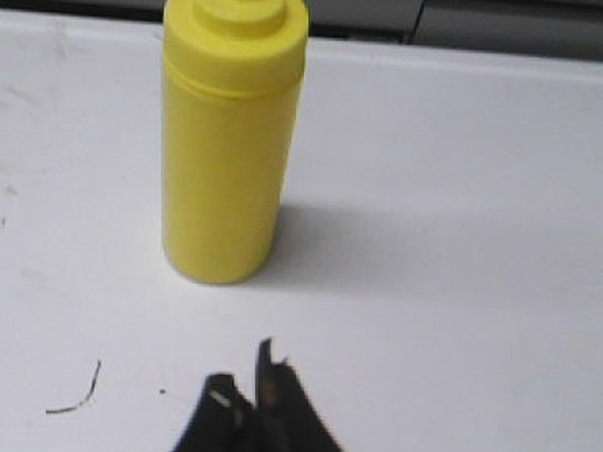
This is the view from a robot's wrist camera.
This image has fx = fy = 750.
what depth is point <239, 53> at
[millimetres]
Approximately 290 millimetres.

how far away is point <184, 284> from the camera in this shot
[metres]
Depth: 0.410 metres.

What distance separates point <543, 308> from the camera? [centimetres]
It's 43.6 centimetres away.

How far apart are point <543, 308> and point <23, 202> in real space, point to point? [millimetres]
About 304 millimetres.

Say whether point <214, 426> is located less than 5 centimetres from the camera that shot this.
No

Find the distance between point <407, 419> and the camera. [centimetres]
Its depth is about 37.9 centimetres.

